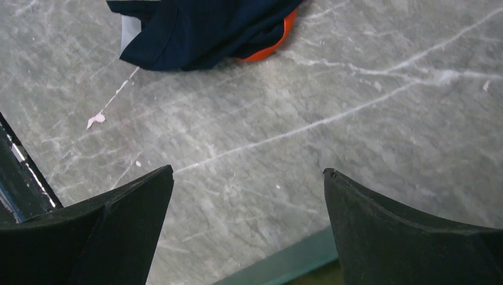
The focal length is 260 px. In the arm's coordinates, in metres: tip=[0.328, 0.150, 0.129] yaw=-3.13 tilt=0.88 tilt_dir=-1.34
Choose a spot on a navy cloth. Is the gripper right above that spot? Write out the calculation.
Navy cloth: at (198, 32)
Spot straight below the gripper: (281, 157)
Error right in the picture ≈ -0.068 m
Error up in the picture ≈ 0.116 m
Picture right, in the arm's axes = (cos(yaw), sin(yaw)) = (cos(-3.13), sin(-3.13)) = (-1.000, -0.012)
Picture up, in the arm's axes = (-sin(yaw), cos(yaw)) = (0.012, -1.000)
Move = error right × picture right + error up × picture up = -0.068 × (-1.000, -0.012) + 0.116 × (0.012, -1.000) = (0.069, -0.115) m
New position = tip + move = (0.328, 0.150) + (0.069, -0.115) = (0.397, 0.035) m
Length of the move = √(0.069² + (-0.115)²) = 0.134 m
Lined up (within 0.02 m)? 0.134 ≥ 0.02, so no
